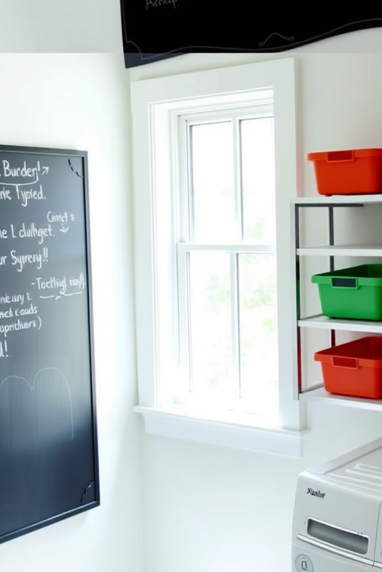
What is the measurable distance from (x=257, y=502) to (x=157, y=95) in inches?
57.7

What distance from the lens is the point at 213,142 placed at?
2.92m

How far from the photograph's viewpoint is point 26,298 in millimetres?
2587

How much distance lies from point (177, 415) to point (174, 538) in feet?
1.61

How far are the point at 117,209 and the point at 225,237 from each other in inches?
16.1

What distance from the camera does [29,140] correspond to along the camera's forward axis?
8.53 feet

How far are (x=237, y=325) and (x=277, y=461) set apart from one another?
0.50 meters

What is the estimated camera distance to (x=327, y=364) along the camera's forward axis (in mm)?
2160

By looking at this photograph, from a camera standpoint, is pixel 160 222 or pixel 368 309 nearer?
pixel 368 309

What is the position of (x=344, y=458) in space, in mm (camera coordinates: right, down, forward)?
(385, 430, 2049)

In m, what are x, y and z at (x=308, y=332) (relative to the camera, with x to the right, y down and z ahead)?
(0.38, 0.15, 2.61)

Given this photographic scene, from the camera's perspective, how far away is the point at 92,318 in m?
2.82

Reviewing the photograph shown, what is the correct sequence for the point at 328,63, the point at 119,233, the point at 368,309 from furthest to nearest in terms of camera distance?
the point at 119,233, the point at 328,63, the point at 368,309

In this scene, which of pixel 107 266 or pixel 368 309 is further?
pixel 107 266

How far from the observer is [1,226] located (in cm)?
249

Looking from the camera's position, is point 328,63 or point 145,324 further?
point 145,324

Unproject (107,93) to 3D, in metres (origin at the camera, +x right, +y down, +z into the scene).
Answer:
(-0.30, -0.70, 2.89)

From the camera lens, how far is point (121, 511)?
3048 millimetres

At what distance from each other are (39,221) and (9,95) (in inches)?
16.4

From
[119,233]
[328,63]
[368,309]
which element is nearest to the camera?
[368,309]

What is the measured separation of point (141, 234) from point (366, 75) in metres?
1.04

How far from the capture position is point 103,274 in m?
2.90

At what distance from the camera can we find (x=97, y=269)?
9.43 feet
